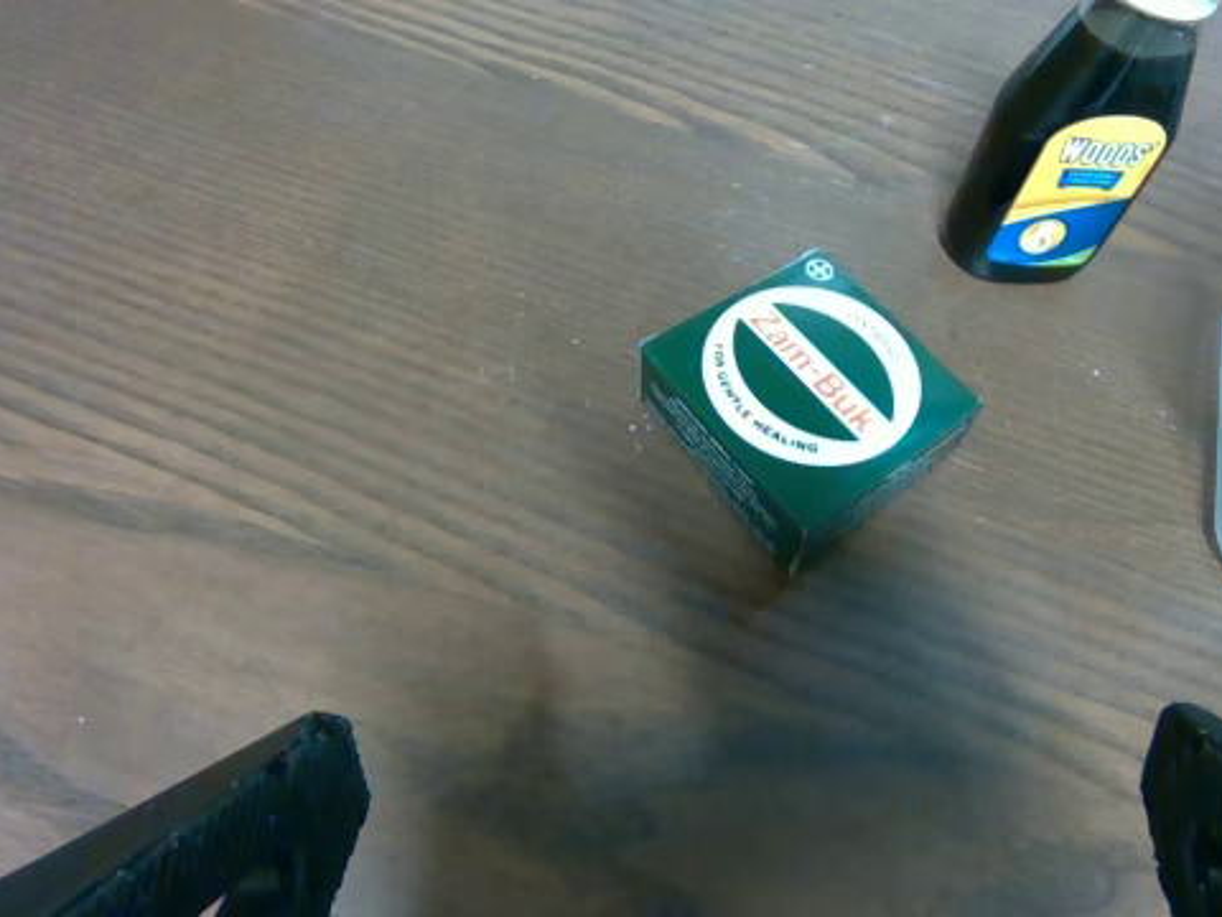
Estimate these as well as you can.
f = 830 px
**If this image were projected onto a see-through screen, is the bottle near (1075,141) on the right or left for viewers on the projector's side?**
right

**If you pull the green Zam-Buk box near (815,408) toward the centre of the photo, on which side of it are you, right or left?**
left

